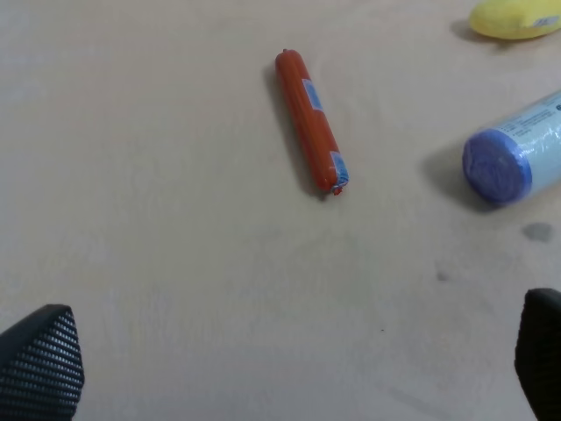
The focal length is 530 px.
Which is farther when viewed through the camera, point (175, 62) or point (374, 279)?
point (175, 62)

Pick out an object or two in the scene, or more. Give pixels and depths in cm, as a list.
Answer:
- stick (312, 119): 45.6 cm
- banana (516, 18): 52.9 cm

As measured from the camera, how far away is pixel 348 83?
518mm

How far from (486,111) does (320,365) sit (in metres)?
0.290

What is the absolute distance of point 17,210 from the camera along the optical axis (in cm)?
42.4

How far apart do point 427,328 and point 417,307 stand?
0.016 metres

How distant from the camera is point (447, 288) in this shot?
1.293 ft

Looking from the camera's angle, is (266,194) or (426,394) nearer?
(426,394)

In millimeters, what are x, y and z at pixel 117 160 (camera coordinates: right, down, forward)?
(-140, -43, 456)

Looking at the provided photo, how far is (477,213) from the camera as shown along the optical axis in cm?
43.3

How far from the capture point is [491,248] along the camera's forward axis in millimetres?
414

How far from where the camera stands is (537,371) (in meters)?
0.112

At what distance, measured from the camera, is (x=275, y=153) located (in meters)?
0.465

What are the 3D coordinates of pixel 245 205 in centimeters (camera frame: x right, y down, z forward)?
(-3.0, -0.5, 43.3)

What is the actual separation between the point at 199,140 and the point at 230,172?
0.046 m

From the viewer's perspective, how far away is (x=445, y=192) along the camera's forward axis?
44.5 centimetres

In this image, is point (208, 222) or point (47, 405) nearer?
point (47, 405)

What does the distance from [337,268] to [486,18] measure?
317 mm
